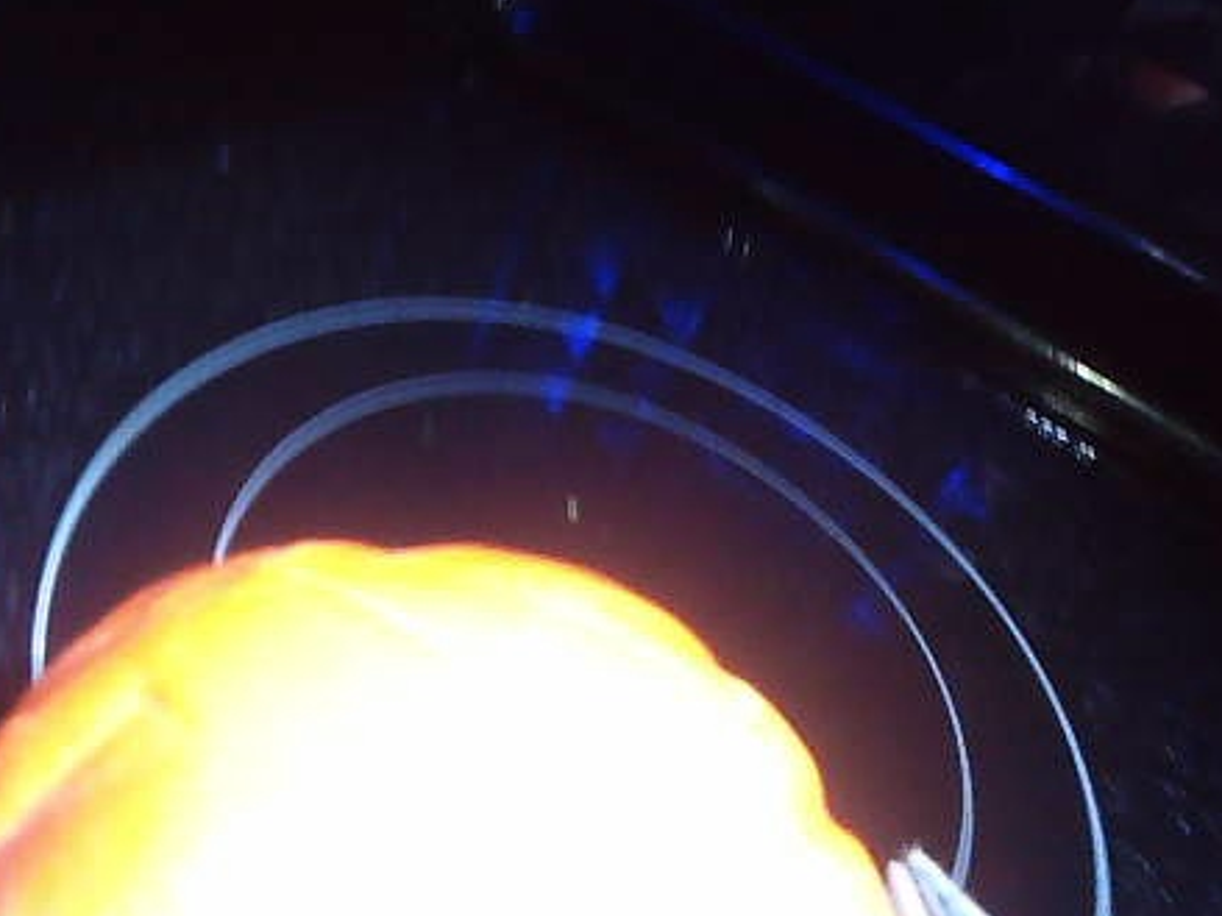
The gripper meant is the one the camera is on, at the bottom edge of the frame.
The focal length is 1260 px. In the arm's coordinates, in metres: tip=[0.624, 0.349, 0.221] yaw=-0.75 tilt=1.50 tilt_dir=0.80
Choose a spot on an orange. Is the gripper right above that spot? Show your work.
Orange: at (410, 780)
Going straight down, the gripper lands at: (393, 878)
Offset right in the picture ≈ -0.003 m
Offset up in the picture ≈ -0.008 m, after correcting for the viewing angle (in raw pixels, the point is above the landing spot)
Picture right, in the arm's axes = (cos(yaw), sin(yaw)) = (cos(-0.75), sin(-0.75)) = (0.732, -0.682)
Picture up, in the arm's axes = (-sin(yaw), cos(yaw)) = (0.682, 0.732)
Move = offset right × picture right + offset up × picture up = -0.003 × (0.732, -0.682) + (-0.008) × (0.682, 0.732) = (-0.008, -0.004) m
Target = tip + move = (0.624, 0.349) + (-0.008, -0.004) = (0.616, 0.345) m
Distance to move = √((-0.008)² + (-0.004)²) = 0.009 m
Lined up (within 0.02 m)? 0.009 < 0.02, so yes
